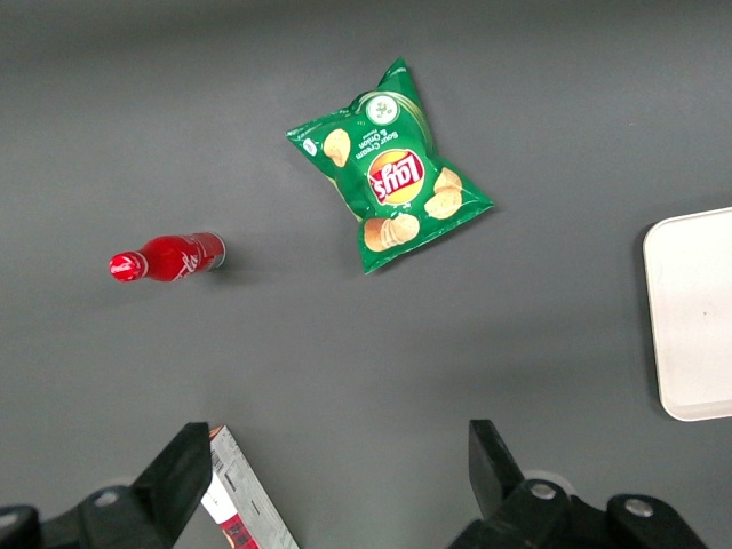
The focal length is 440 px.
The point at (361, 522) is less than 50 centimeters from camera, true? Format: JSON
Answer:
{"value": false}
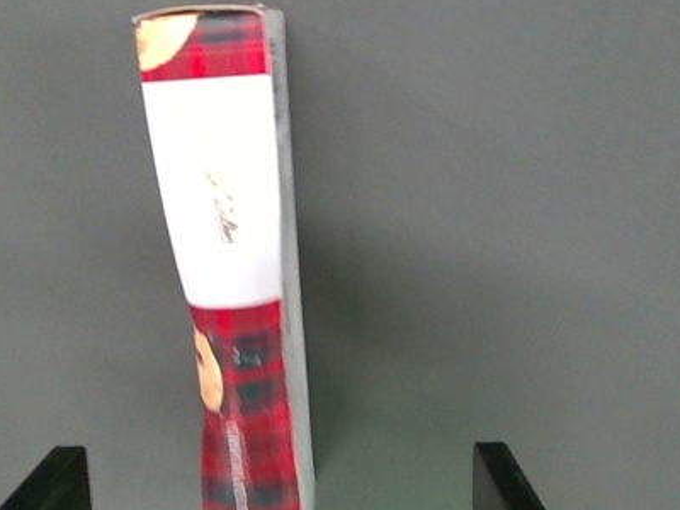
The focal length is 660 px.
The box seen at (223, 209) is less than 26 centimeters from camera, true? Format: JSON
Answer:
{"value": true}
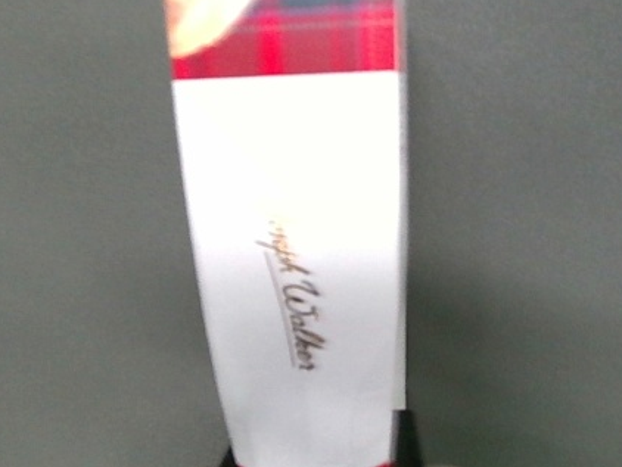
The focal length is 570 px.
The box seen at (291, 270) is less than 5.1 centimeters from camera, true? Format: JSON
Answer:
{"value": false}
